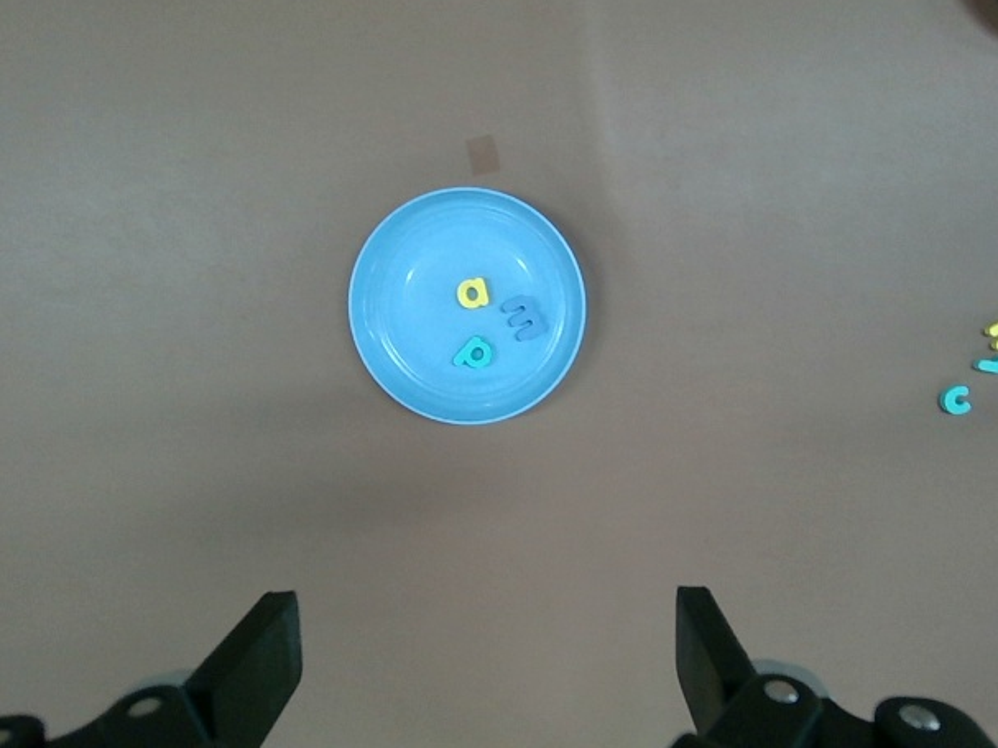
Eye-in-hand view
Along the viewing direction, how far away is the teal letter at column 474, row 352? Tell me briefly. 0.554 meters from the camera.
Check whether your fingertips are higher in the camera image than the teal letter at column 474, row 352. No.
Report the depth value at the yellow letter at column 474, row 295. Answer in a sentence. I'd say 0.549 meters.
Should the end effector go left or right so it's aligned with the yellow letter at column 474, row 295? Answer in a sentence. For the yellow letter at column 474, row 295, it's left.
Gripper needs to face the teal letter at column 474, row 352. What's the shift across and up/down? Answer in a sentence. Translate 0.040 meters left and 0.035 meters up.
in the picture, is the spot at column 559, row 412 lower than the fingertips No.
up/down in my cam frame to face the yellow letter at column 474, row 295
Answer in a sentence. Head up to aim at the yellow letter at column 474, row 295.
